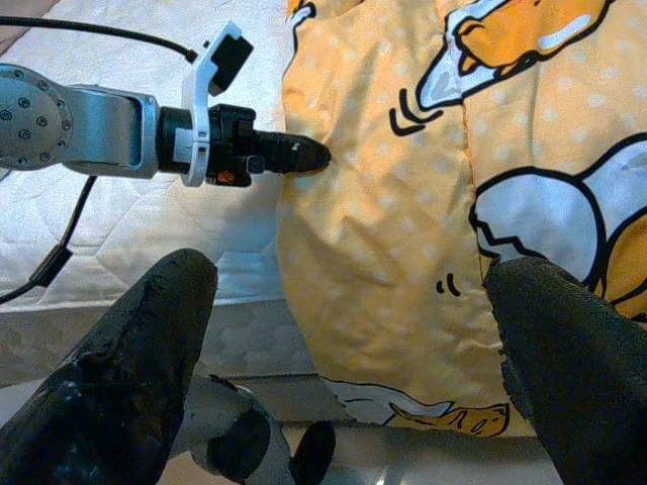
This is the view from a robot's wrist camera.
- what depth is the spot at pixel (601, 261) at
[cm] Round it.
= 31
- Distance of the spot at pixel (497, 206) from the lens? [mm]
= 312
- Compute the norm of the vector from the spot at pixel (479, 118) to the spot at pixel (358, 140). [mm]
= 94
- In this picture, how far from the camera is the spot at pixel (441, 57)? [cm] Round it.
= 35
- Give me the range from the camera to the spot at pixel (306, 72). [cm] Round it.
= 37
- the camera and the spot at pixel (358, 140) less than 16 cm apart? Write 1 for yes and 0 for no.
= 0
